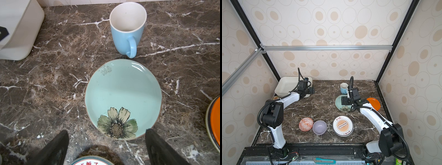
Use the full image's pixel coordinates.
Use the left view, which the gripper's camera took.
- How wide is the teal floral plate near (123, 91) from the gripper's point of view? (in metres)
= 0.195
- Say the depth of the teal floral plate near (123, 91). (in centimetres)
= 26.1
